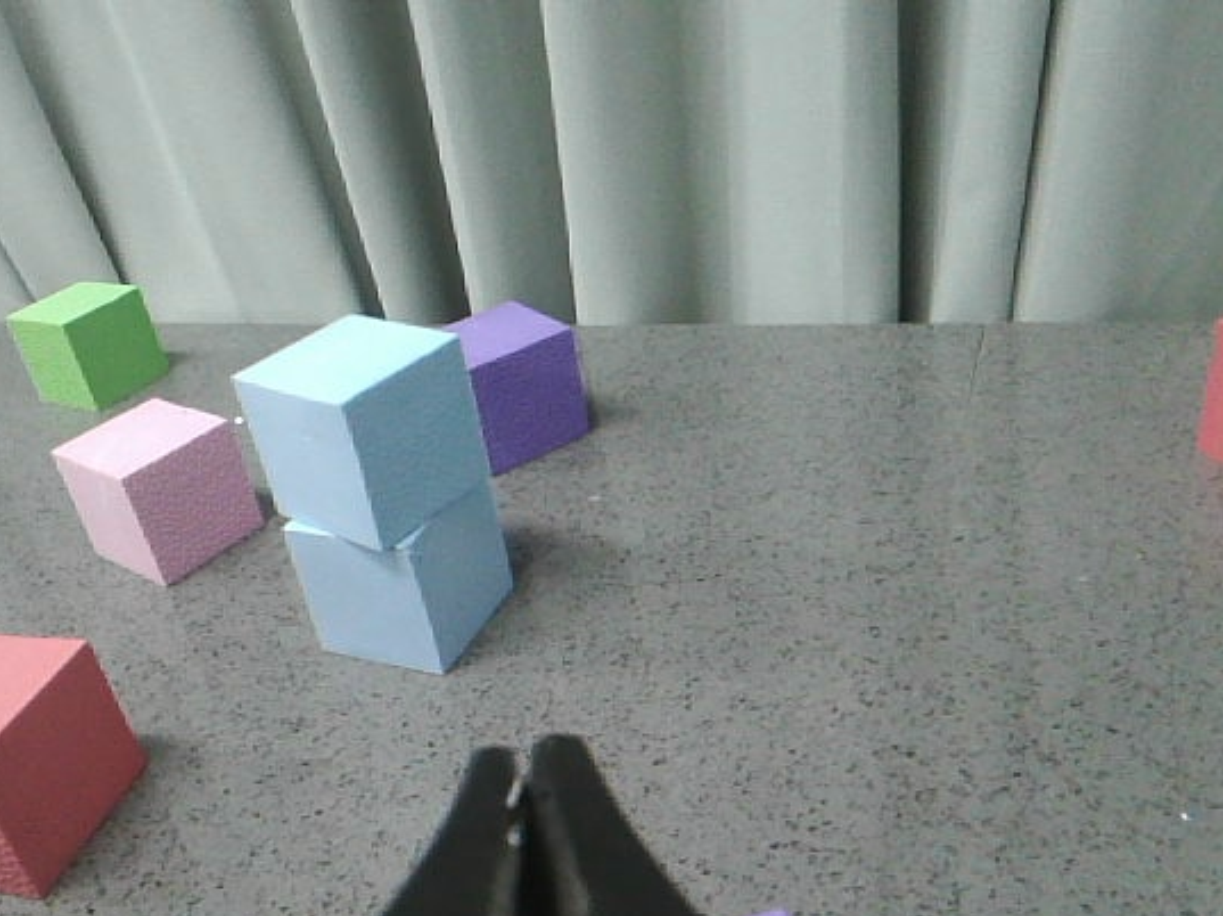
In the camera view, does sliding the pink cube at pixel (156, 479) away from the purple block at pixel (520, 352) mean moving it right or left? left
On a slide of this picture viewed from its reverse side, which way from the purple block at pixel (520, 352) is the pink cube at pixel (156, 479), left or right? right
